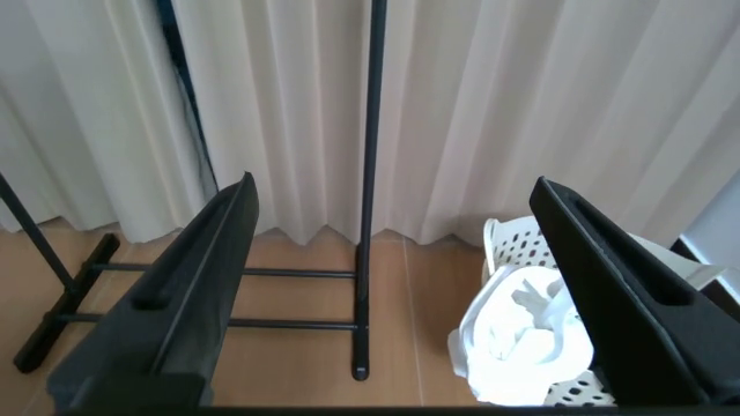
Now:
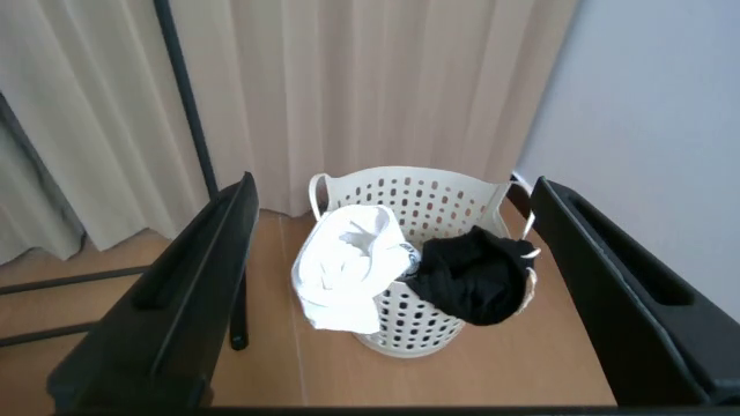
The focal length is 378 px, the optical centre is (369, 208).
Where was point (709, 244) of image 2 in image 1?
out of view
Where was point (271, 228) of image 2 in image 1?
[394, 252]
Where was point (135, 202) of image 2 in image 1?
[274, 203]
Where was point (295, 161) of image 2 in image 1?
[439, 188]
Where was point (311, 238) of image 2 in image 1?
[487, 297]
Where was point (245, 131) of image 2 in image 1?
[395, 150]
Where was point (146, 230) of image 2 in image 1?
[275, 230]
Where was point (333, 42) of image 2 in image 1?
[517, 72]
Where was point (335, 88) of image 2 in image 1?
[504, 120]
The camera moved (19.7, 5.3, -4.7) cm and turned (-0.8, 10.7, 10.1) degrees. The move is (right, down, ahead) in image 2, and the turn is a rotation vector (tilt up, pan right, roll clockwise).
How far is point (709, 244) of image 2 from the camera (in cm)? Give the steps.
Same point in image 1: out of view, so can't triangulate
Estimated depth ≈ 77.0 cm
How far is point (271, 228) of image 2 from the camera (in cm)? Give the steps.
Same point in image 1: (394, 252)
Lens distortion: small
With the camera's turn undone = (394, 252) rotated by (0.8, -10.7, -10.1) degrees = (330, 248)
Parallax in x = 330 - 271 = 59 px
Pixels from centre = 330 - 369 = -39 px
Depth = (focal length · move right - pixels from centre · move ahead) / parallax = (378 · 19.7 - (-39) · (-4.7)) / 59 = (7446.6 - 183.3) / 59 = 7263.3 / 59 = 123.1 cm
